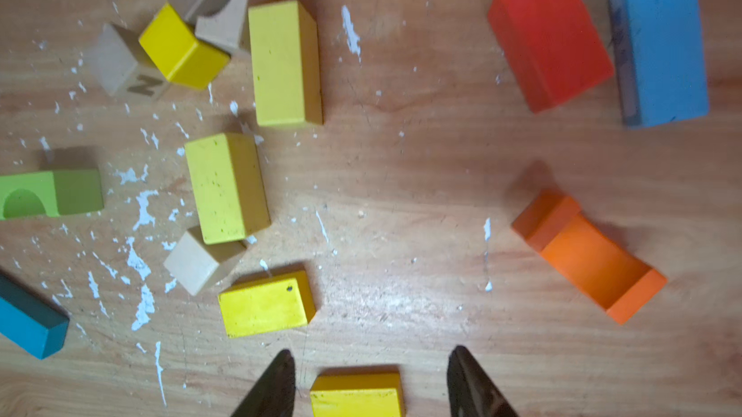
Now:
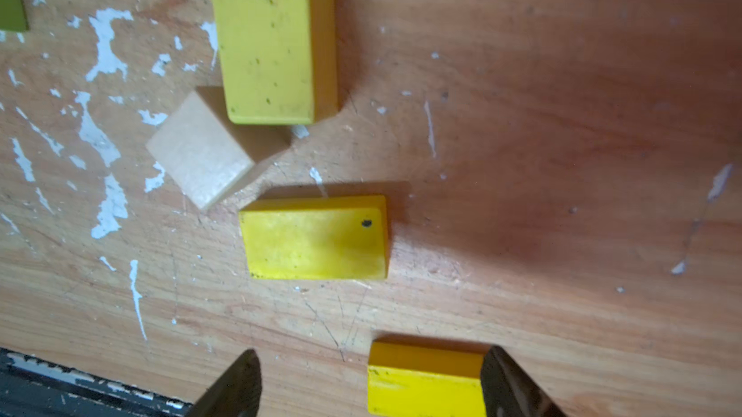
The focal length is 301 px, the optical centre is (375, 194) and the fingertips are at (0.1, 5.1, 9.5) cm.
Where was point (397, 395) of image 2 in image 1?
[332, 413]
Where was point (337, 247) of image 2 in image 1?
[275, 307]
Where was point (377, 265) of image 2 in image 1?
[300, 315]
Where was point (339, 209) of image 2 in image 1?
[274, 282]
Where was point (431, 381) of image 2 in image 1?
[351, 396]
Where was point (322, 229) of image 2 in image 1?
[265, 296]
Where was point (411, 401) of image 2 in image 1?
[342, 416]
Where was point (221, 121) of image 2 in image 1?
[200, 244]
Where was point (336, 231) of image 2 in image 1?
[273, 297]
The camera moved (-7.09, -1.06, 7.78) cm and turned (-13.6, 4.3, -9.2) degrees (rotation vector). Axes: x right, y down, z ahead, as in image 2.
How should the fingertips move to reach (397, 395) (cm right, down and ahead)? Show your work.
In image 1: (332, 413)
Lens distortion: small
Without the rotation = (332, 413) rotated by (13.6, -4.3, 9.2) degrees = (290, 311)
Parallax in x = 290 - 397 = -107 px
Pixels from centre = 290 - 375 = -85 px
Depth = (focal length * move right - pixels from centre * move ahead) / parallax = (301 * (-7.09) - (-85) * 7.78) / (-107) = (-2134.09 - (-661.3)) / (-107) = -1472.79 / (-107) = 13.8 cm
Right of the camera ≈ 1.0 cm
Down from the camera ≈ 8.7 cm
From the fingertips = (right, down, depth) - fingertips = (1.0, 8.7, 13.8) - (0.1, 5.1, 9.5) = (0.9, 3.6, 4.3) cm
Between the fingers? no
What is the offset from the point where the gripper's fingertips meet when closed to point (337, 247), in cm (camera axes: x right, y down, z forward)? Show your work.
In image 1: (275, 307)
Lens distortion: small
Without the rotation = (275, 307) rotated by (13.6, -4.3, 9.2) degrees = (244, 215)
Parallax in x = 244 - 337 = -93 px
Pixels from centre = 244 - 375 = -131 px
Depth = (focal length * move right - pixels from centre * move ahead) / parallax = (301 * (-7.09) - (-131) * 7.78) / (-93) = (-2134.09 - (-1019.18)) / (-93) = -1114.91 / (-93) = 12.0 cm
Right of the camera = (x - centre x) * depth / focal length = (337 - 375) * 12.0 / 301 = -1.5 cm
Down from the camera = (y - centre y) * depth / focal length = (247 - 194) * 12.0 / 301 = 2.1 cm
From the fingertips = (right, down, depth) - fingertips = (-1.5, 2.1, 12.0) - (0.1, 5.1, 9.5) = (-1.6, -3.0, 2.5) cm
Between the fingers? no
